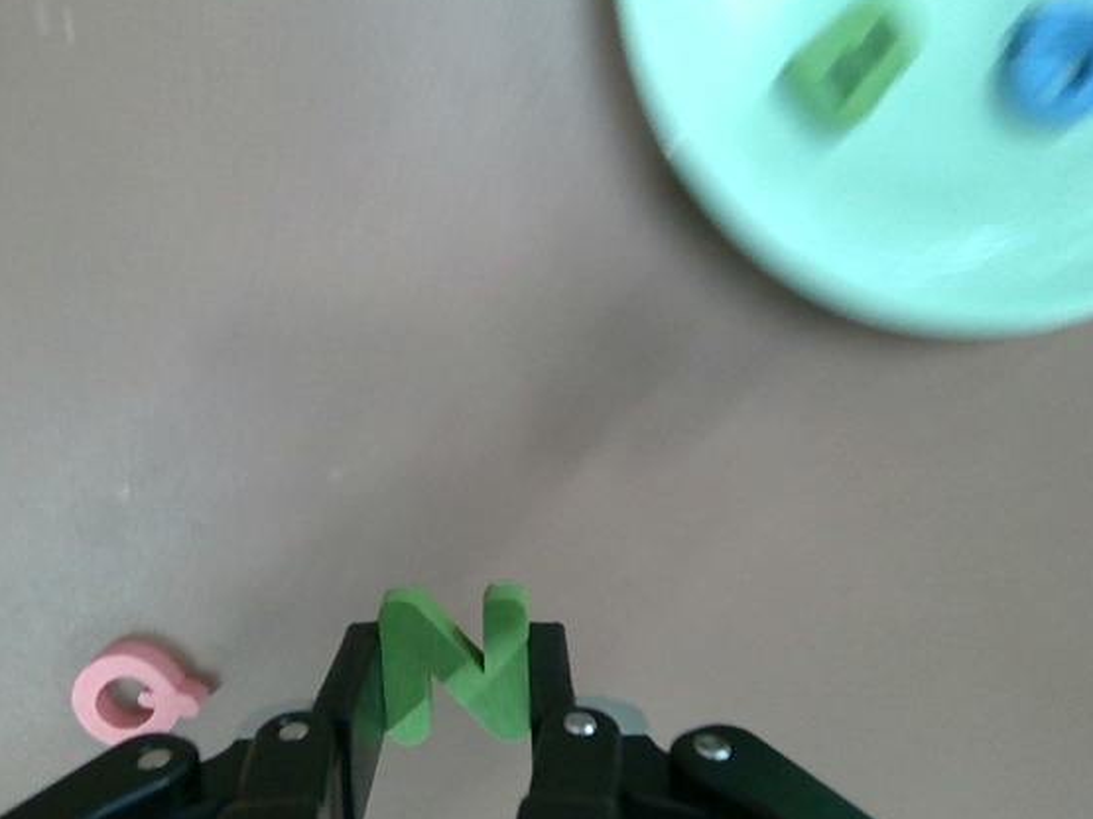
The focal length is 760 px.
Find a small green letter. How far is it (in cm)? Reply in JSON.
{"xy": [424, 646], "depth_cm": 14.6}
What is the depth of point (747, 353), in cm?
22.4
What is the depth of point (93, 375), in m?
0.219
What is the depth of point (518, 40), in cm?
20.3
